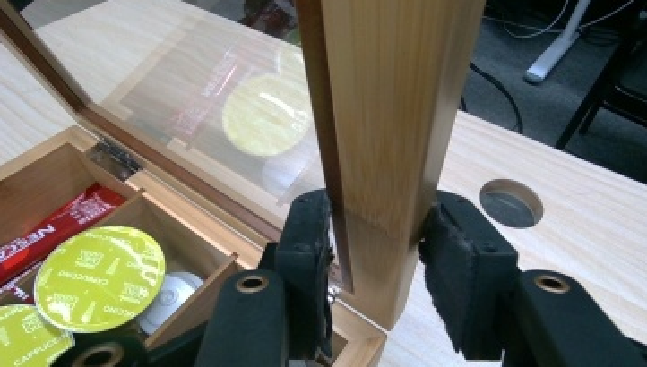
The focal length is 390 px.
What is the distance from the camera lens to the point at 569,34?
1.589 m

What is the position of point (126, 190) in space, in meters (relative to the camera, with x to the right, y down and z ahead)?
(-0.112, 0.004, 0.227)

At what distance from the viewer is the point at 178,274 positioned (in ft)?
0.736

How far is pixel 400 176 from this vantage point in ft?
0.254

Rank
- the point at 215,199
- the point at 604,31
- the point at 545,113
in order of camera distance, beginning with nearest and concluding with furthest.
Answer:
1. the point at 215,199
2. the point at 545,113
3. the point at 604,31

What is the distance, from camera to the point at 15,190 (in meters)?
0.230

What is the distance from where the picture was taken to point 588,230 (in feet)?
0.931

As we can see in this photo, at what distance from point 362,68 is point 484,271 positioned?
44 millimetres

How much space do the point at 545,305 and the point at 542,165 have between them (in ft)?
1.022

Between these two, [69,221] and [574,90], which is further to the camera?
[574,90]

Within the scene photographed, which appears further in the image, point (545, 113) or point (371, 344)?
point (545, 113)

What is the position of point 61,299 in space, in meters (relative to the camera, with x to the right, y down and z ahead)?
(-0.115, 0.051, 0.175)

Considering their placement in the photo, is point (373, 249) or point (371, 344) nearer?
point (373, 249)

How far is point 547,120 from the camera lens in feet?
4.355

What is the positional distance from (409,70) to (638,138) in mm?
1613

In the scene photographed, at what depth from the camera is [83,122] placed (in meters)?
0.246

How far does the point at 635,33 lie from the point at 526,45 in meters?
0.950

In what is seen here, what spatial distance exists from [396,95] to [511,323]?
4.7 cm

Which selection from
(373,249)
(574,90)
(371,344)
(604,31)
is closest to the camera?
(373,249)

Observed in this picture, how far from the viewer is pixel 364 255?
11.6cm

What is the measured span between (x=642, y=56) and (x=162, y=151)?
1030mm

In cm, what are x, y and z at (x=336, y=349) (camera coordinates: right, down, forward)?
(0.6, 7.4, 16.9)

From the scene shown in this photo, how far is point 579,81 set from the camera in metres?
1.482
